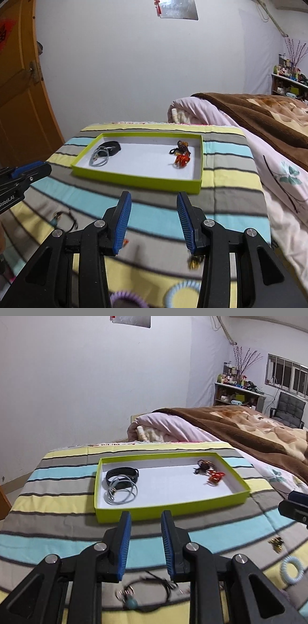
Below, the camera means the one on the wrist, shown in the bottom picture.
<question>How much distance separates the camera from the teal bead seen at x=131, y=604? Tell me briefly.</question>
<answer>Close to 13.4 centimetres.</answer>
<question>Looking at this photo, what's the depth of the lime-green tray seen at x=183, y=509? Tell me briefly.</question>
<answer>Looks like 24.7 centimetres.</answer>
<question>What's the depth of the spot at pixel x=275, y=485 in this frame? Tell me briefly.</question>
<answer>Estimated at 44.3 centimetres.</answer>
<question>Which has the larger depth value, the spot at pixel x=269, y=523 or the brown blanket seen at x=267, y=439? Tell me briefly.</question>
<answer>The brown blanket seen at x=267, y=439 lies farther out.</answer>
